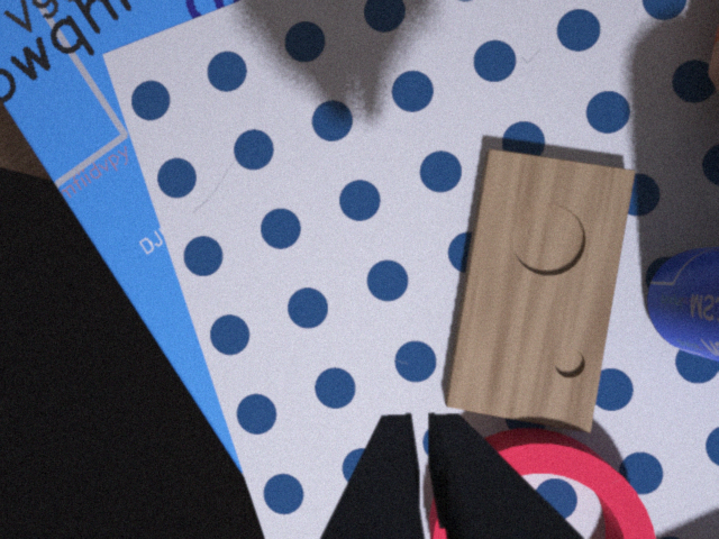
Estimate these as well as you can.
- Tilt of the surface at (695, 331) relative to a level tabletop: 90°
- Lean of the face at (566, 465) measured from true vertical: 90°
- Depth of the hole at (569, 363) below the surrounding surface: 0.3 centimeters
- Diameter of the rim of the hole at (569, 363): 1.5 centimeters
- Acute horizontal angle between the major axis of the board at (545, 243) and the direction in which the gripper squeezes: 79°
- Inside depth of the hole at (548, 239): 0.3 centimeters
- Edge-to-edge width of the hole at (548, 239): 3.6 centimeters
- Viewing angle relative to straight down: 4°
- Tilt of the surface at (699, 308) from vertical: 0°
